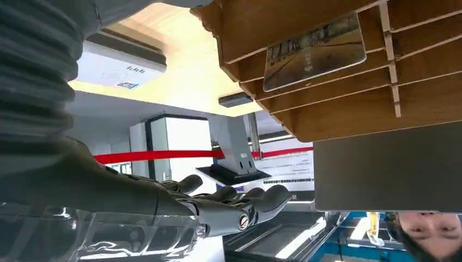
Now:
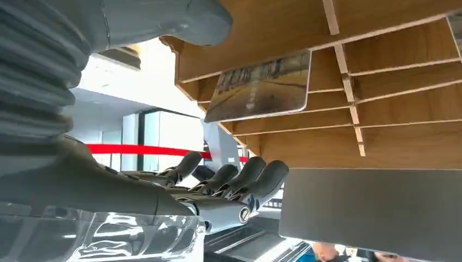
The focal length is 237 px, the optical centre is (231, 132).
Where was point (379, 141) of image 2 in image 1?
[412, 101]
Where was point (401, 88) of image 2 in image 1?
[441, 37]
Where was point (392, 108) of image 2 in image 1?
[428, 63]
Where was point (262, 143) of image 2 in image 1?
[295, 120]
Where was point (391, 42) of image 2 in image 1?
out of view
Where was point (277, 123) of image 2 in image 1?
[314, 95]
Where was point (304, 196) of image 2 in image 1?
[337, 169]
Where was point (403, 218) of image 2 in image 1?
[440, 176]
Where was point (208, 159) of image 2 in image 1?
[220, 157]
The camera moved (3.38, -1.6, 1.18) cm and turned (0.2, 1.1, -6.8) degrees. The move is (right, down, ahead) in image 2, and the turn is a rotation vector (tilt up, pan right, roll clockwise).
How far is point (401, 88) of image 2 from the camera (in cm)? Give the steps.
In image 1: (441, 37)
Lens distortion: small
Corrected for the turn = (441, 37) rotated by (-0.2, -1.1, 6.8) degrees = (442, 64)
Shift in x = 442 - 401 = 41 px
Pixels from centre = 442 - 231 = 211 px
Depth = (focal length · move right - pixels from centre · move ahead) / shift = (237 · 3.38 - 211 · 1.18) / 41 = (801.06 - 248.98) / 41 = 552.08 / 41 = 13.5 cm
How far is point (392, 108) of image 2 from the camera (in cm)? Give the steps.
In image 1: (428, 63)
Lens distortion: small
Corrected for the turn = (428, 63) rotated by (-0.2, -1.1, 6.8) degrees = (427, 88)
Shift in x = 427 - 392 = 35 px
Pixels from centre = 427 - 231 = 196 px
Depth = (focal length · move right - pixels from centre · move ahead) / shift = (237 · 3.38 - 196 · 1.18) / 35 = (801.06 - 231.28) / 35 = 569.78 / 35 = 16.3 cm
